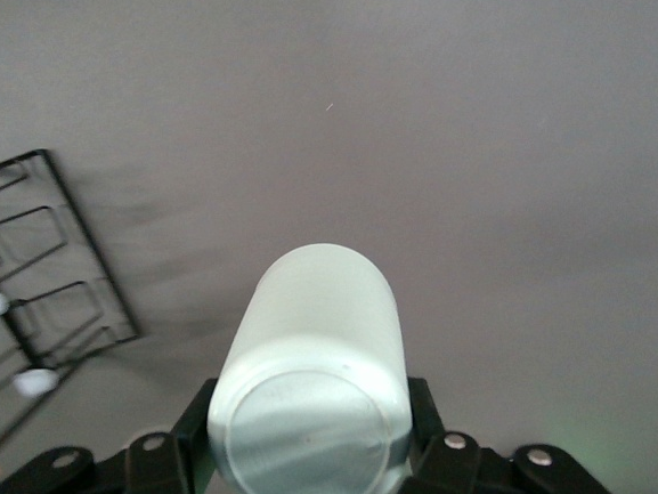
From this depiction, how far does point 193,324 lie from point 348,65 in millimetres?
333

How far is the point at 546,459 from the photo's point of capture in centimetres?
10.2

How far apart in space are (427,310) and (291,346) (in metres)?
0.42

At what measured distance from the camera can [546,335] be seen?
53.7 cm

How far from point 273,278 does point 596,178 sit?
17.81 inches

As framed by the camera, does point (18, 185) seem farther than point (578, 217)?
No

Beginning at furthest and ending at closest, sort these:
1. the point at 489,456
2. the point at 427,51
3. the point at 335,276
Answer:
the point at 427,51, the point at 335,276, the point at 489,456

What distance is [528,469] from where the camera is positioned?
0.10m

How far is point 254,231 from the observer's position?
487 mm

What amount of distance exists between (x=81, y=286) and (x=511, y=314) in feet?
1.65

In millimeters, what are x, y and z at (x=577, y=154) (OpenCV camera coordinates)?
(272, -101, 475)

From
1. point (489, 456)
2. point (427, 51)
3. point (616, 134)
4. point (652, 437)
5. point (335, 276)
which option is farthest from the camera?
point (652, 437)

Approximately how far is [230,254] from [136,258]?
10.5cm

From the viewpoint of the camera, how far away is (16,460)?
56.0 centimetres

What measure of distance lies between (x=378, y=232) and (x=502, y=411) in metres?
0.30

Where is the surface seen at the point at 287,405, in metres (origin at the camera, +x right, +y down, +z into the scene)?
(-0.011, 0.043, 0.119)

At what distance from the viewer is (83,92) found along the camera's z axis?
0.44 metres

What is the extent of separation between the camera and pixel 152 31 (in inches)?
16.85

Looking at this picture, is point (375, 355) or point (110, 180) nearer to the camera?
point (375, 355)

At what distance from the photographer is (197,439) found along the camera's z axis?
0.421 ft

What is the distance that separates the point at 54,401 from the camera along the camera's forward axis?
0.54 meters

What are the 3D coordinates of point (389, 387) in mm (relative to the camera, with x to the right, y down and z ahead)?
(16, 38, 118)
